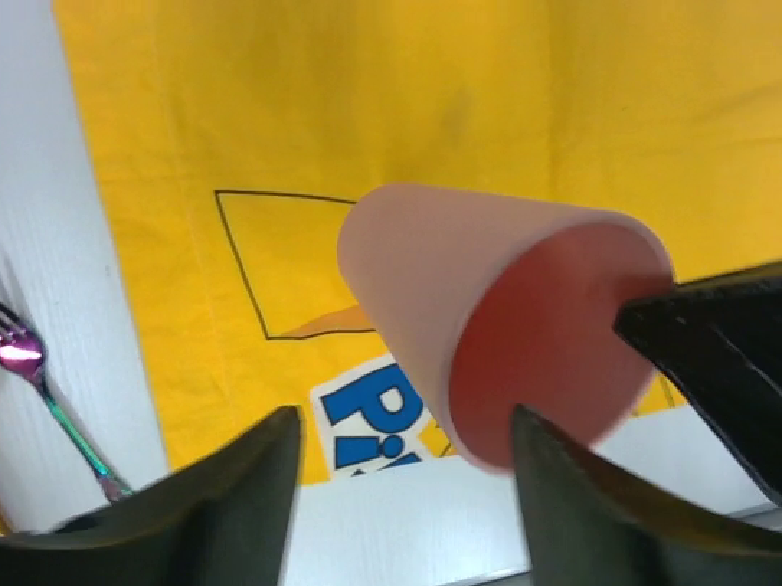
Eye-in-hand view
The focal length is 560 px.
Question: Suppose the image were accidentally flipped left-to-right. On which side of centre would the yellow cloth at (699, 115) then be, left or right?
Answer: left

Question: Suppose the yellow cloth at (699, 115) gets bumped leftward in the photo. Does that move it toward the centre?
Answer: yes

